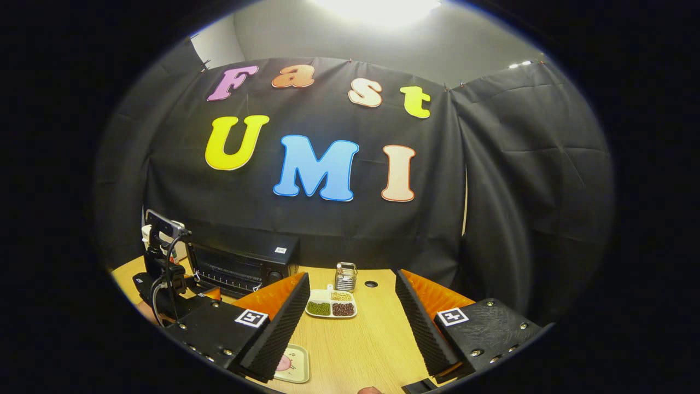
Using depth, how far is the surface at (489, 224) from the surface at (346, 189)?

684 millimeters

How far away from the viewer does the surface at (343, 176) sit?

701 millimeters

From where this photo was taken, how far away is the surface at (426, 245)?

776 millimeters

